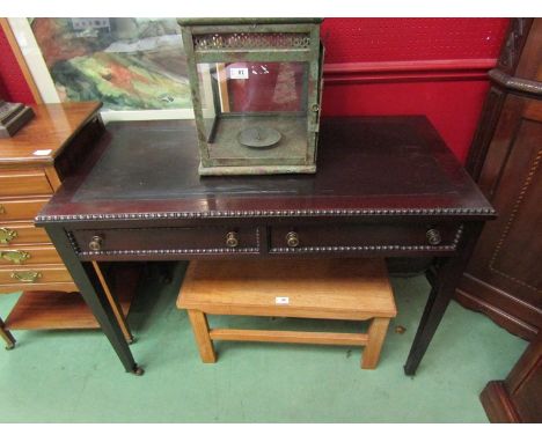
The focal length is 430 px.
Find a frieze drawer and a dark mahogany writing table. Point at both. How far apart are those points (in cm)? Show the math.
Frieze drawer: pixel (365, 237), depth ≈ 101.1 cm
Dark mahogany writing table: pixel (269, 211), depth ≈ 95.6 cm
Difference across the image ≈ 23.3 cm
Depth difference = 101.1 - 95.6 = 5.5 cm
Total distance = √(difference across the image² + depth difference²) = √(23.3² + 5.5²) = 23.9 cm
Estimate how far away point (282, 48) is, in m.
0.913
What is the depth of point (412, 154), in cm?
113.2
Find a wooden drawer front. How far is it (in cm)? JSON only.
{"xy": [167, 242], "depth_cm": 102.8}
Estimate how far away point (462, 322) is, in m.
1.511
